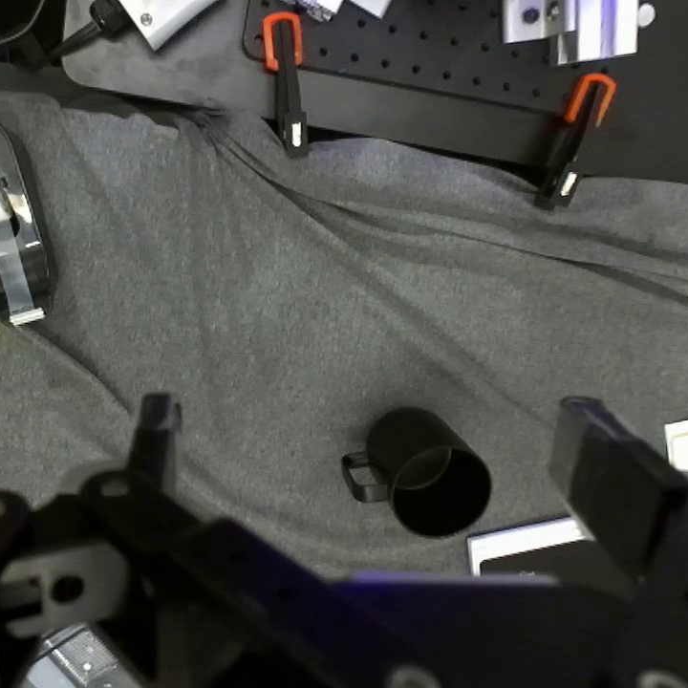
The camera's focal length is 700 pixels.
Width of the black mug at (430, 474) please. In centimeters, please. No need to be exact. Just about 12 cm.
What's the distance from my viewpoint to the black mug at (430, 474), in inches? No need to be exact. Estimated at 25 in.
